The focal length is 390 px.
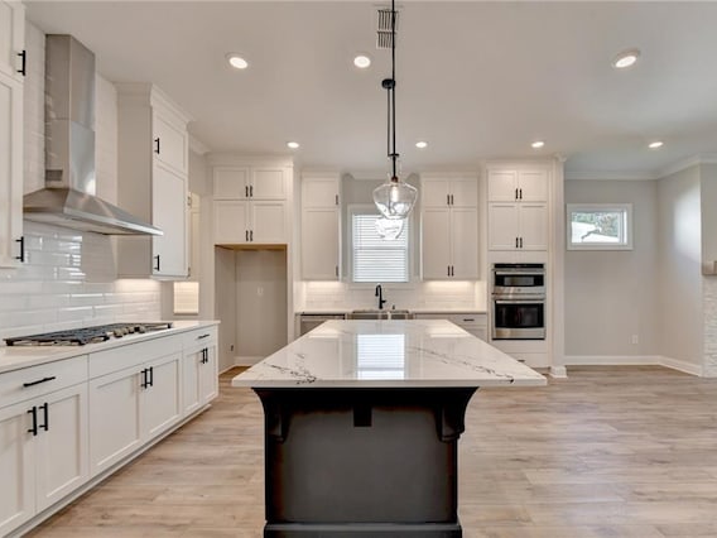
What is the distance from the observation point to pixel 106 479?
2.54 metres

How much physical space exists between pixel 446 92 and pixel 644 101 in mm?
1808

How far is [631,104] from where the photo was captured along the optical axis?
339 cm

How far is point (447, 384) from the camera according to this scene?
1.38 metres

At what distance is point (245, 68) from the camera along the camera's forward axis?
2926 mm

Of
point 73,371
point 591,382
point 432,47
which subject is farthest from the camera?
point 591,382

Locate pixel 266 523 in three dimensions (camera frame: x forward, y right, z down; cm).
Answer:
(178, -41, 115)

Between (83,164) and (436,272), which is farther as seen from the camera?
(436,272)

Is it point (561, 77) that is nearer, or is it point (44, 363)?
point (44, 363)

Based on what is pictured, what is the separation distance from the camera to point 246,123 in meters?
3.96

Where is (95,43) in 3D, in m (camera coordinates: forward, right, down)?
(2.69, -1.76, -1.51)

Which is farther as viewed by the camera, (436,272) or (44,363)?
(436,272)

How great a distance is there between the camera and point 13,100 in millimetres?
2236

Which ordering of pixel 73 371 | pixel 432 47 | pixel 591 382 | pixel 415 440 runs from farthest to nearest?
pixel 591 382
pixel 432 47
pixel 73 371
pixel 415 440

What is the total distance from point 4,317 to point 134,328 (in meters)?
0.71

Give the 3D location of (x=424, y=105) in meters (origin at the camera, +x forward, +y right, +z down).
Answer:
(3.46, 0.60, -1.47)

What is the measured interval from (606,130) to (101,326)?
16.5 ft

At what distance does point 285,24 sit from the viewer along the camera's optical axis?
95.7 inches

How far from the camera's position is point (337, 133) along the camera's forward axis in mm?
4197

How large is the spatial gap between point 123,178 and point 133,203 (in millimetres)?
223

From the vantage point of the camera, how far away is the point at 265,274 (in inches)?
225

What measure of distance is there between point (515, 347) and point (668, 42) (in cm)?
355

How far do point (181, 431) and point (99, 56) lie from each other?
294 cm
